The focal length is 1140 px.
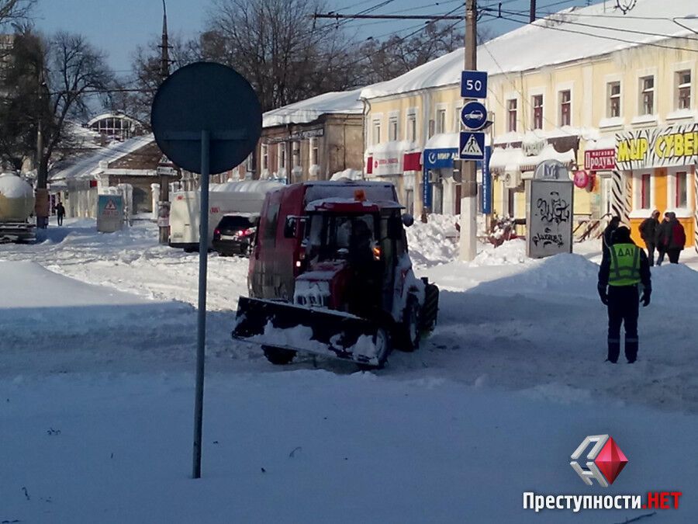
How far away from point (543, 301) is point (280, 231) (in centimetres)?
596

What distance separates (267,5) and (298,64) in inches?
199

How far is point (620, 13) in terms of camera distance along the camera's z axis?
4406 cm

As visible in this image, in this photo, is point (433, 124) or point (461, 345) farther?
point (433, 124)

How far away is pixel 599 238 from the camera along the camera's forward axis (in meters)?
39.4

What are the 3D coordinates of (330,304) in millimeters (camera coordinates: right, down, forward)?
(-214, 501, 13375)

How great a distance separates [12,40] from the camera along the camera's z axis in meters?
48.4

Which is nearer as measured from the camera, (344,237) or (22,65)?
(344,237)

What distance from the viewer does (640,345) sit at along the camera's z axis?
14.8m

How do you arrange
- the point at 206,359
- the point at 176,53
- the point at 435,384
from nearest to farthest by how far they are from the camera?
the point at 435,384
the point at 206,359
the point at 176,53

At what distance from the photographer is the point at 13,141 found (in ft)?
217

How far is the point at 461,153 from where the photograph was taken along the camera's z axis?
2767 centimetres

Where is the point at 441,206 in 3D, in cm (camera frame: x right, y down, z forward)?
(407, -242, 4997)

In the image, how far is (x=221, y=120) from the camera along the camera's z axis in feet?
23.1

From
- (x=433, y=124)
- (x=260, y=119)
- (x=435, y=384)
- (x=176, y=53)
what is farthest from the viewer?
(x=176, y=53)

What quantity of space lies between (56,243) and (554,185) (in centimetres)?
2847

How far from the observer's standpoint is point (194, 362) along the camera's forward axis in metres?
13.2

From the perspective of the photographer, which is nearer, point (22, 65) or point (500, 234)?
point (500, 234)

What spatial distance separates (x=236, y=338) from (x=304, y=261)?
251 centimetres

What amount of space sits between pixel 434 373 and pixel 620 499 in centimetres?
572

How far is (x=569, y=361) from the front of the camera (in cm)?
1339

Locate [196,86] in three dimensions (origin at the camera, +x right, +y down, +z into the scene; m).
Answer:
(-0.93, -1.07, 6.97)

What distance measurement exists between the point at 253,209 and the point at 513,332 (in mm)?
27805
